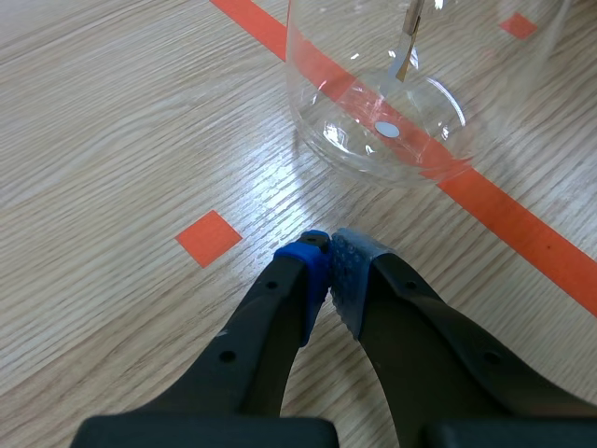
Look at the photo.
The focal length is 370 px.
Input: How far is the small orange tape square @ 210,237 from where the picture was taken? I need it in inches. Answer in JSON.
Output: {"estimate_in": 6.0}
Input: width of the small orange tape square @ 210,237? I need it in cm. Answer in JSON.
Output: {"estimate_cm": 2.0}
